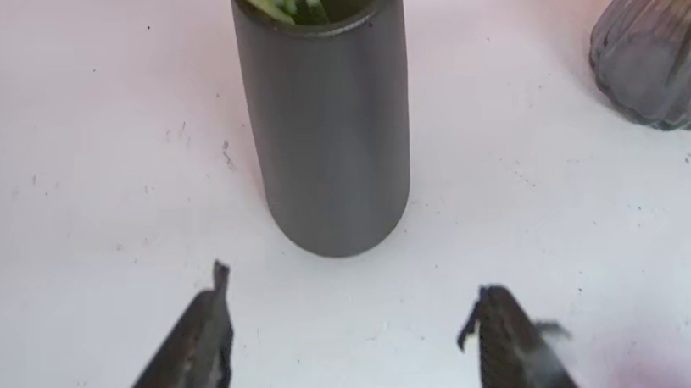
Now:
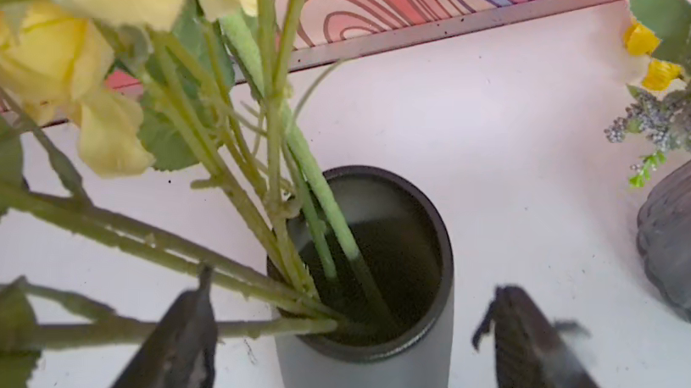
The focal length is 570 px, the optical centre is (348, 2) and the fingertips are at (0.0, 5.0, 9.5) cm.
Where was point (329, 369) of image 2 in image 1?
[279, 55]
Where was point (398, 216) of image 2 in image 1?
out of view
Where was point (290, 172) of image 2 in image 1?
out of view
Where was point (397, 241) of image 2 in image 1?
out of view
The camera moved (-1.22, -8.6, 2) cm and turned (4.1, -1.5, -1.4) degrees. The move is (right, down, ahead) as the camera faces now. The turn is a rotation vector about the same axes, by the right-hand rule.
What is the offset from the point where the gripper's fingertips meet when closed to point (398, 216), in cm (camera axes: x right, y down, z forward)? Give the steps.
Same point in image 1: out of view, so can't triangulate
Depth: about 23.9 cm
Right of the camera: about 2.1 cm
Down from the camera: about 8.4 cm
From the fingertips = (right, down, depth) - fingertips = (2.1, 8.4, 23.9) - (0.0, 5.0, 9.5) = (2.1, 3.4, 14.4) cm
Would closing now pinch that exact spot? no
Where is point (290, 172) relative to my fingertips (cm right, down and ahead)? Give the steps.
Same point in image 1: out of view, so can't triangulate
Depth: about 22.0 cm
Right of the camera: about -2.2 cm
Down from the camera: about 6.2 cm
From the fingertips = (right, down, depth) - fingertips = (-2.2, 6.2, 22.0) - (0.0, 5.0, 9.5) = (-2.2, 1.2, 12.5) cm
Would closing now pinch that exact spot? no
